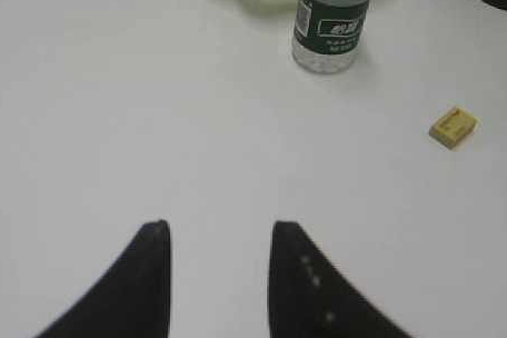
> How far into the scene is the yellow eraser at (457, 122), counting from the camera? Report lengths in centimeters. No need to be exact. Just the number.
44
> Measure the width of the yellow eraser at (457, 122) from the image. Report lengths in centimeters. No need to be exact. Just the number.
2
